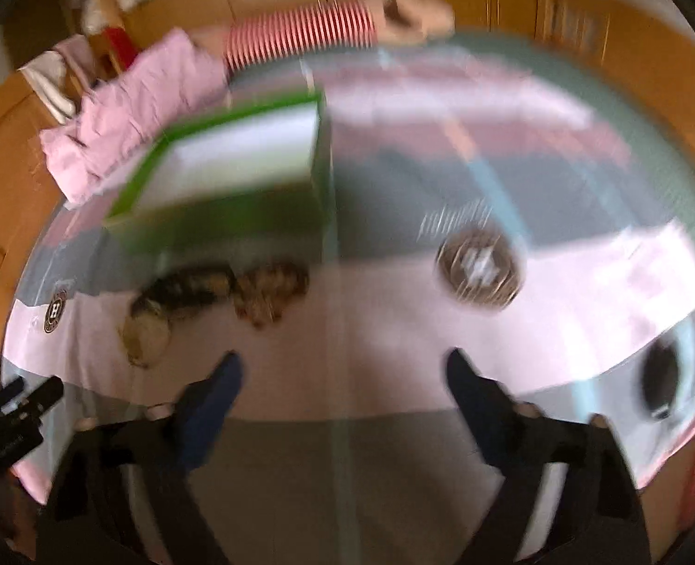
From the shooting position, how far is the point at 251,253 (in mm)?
274

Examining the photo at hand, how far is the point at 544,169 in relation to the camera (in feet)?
0.937

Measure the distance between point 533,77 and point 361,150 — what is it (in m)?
0.549

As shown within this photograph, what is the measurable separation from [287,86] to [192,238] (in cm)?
45.3

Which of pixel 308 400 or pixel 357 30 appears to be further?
pixel 357 30

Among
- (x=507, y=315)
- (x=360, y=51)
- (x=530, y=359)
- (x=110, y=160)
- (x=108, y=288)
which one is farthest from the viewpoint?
(x=360, y=51)

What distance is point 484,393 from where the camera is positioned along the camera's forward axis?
7.8 centimetres

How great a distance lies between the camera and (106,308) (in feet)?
0.872

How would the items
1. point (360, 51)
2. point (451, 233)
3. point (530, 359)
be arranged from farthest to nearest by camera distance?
point (360, 51)
point (451, 233)
point (530, 359)

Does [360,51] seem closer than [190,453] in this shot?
No

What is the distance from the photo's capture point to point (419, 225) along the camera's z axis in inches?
10.35

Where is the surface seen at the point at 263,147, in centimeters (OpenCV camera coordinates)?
(-12.2, -19.6, 37.3)

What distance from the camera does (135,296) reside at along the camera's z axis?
26.9 centimetres

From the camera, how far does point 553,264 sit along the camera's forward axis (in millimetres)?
219

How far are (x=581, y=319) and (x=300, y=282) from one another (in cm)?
25.4

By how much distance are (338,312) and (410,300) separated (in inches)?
2.29

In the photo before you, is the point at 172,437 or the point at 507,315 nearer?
the point at 172,437

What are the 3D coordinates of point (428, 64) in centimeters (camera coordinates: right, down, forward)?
(19.1, -50.7, 50.7)

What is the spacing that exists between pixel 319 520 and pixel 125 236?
1.135 ft

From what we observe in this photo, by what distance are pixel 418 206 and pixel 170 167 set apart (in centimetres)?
38.8

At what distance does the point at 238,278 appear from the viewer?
0.260m

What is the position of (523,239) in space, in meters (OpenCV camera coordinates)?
(0.170, -0.040, 0.238)

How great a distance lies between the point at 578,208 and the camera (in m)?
0.248
